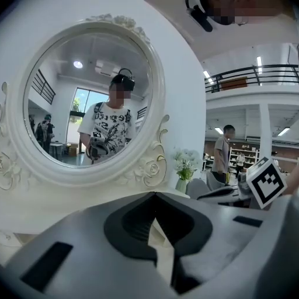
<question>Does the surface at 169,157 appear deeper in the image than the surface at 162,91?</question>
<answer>yes</answer>
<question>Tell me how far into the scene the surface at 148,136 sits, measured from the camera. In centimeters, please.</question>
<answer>30.8 cm</answer>
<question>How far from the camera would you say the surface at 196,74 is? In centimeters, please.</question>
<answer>54.7 cm</answer>
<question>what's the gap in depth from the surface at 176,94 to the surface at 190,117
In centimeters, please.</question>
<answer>11.0 cm</answer>
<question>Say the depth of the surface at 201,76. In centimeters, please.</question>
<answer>61.1 cm</answer>
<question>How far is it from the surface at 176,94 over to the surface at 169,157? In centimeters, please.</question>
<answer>32.9 cm</answer>
